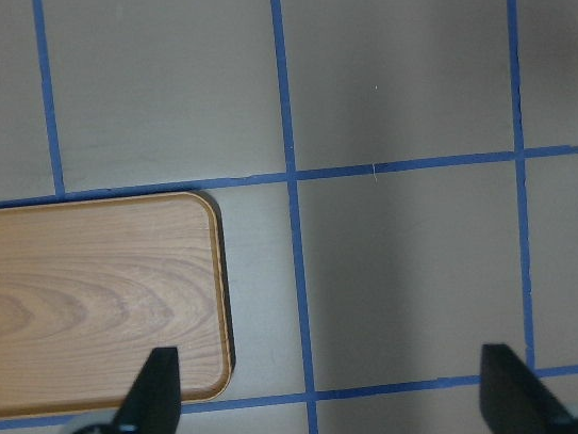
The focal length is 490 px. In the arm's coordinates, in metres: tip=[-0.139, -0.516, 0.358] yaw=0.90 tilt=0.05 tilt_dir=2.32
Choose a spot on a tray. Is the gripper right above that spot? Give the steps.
Tray: at (64, 292)
Going straight down, the gripper lands at: (297, 215)
Error right in the picture ≈ -0.247 m
Error up in the picture ≈ -0.080 m
Picture right, in the arm's axes = (cos(yaw), sin(yaw)) = (cos(0.90), sin(0.90)) = (0.622, 0.783)
Picture up, in the arm's axes = (-sin(yaw), cos(yaw)) = (-0.783, 0.622)
Move = error right × picture right + error up × picture up = -0.247 × (0.622, 0.783) + (-0.080) × (-0.783, 0.622) = (-0.091, -0.243) m
New position = tip + move = (-0.139, -0.516) + (-0.091, -0.243) = (-0.230, -0.759) m
Length of the move = √((-0.091)² + (-0.243)²) = 0.259 m
Lined up (within 0.02 m)? 0.259 ≥ 0.02, so no
